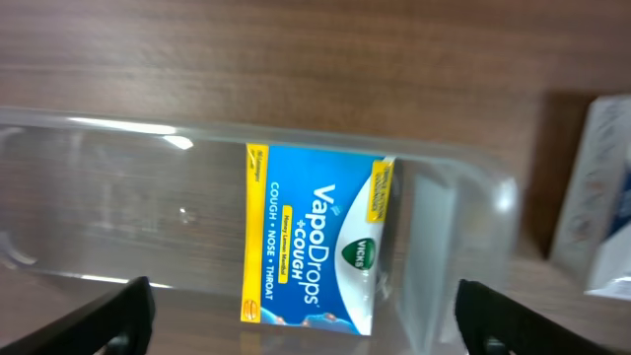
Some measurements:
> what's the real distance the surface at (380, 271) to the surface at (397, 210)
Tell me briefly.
Best guess: 4.5 centimeters.
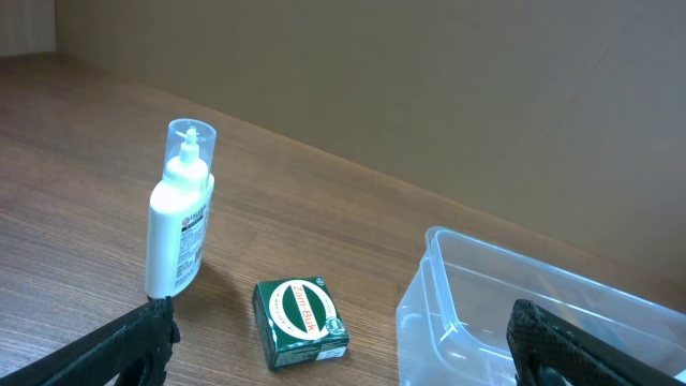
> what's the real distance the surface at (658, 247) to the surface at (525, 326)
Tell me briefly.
Best guess: 78.1 centimeters.
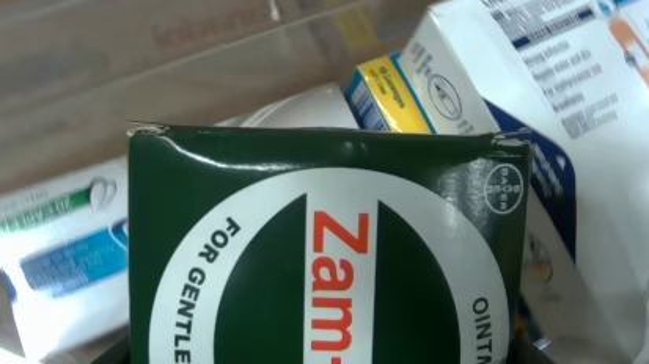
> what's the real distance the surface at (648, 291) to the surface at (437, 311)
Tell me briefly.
Best guess: 8.4 centimeters.
